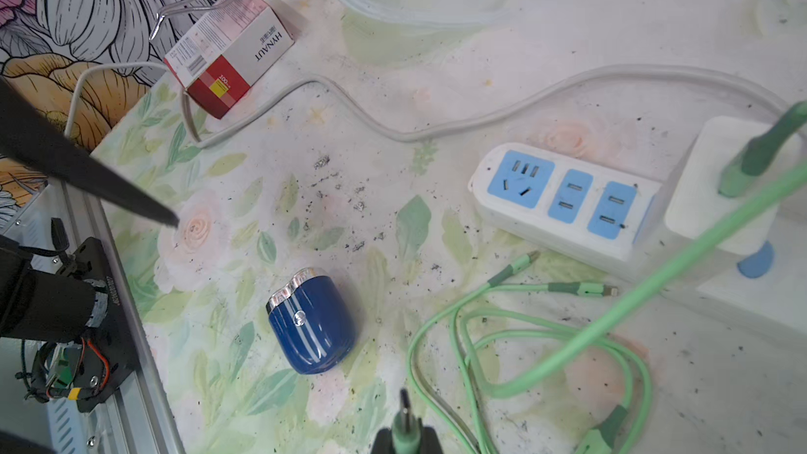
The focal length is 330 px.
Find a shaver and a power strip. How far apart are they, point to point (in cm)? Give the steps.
Shaver: pixel (313, 325), depth ≈ 23.5 cm
Power strip: pixel (556, 201), depth ≈ 20.8 cm
Difference across the image ≈ 17.9 cm
Depth difference = 23.5 − 20.8 = 2.7 cm
Total distance = √(difference across the image² + depth difference²) = √(17.9² + 2.7²) = 18.1 cm
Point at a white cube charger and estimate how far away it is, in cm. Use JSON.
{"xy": [699, 196], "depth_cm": 13.4}
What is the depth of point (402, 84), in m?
0.328
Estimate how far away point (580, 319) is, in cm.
20.8
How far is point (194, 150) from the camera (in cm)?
41.1
